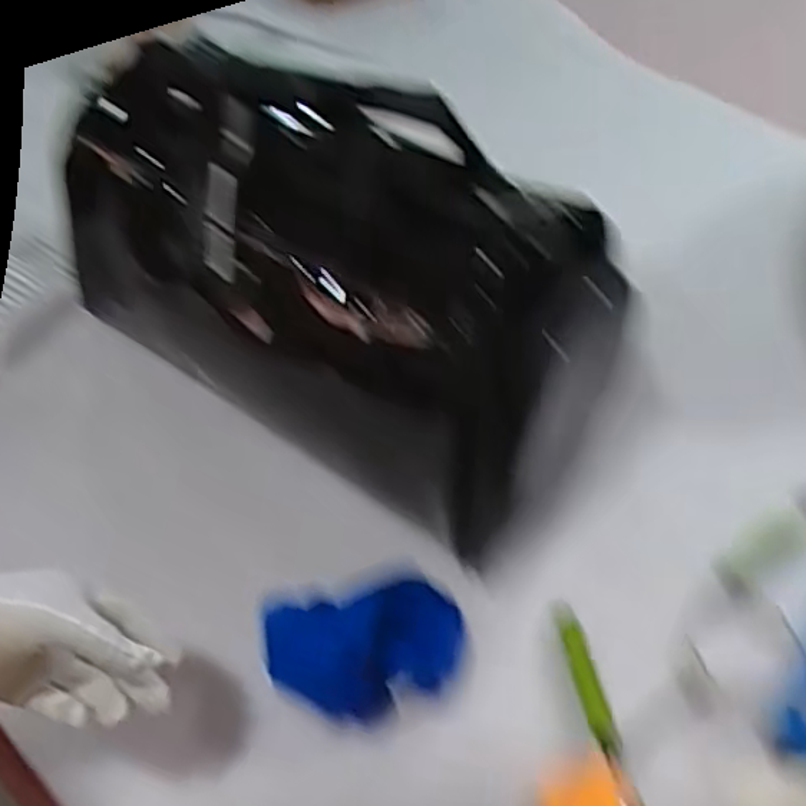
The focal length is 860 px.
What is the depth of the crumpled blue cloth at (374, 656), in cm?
62.7
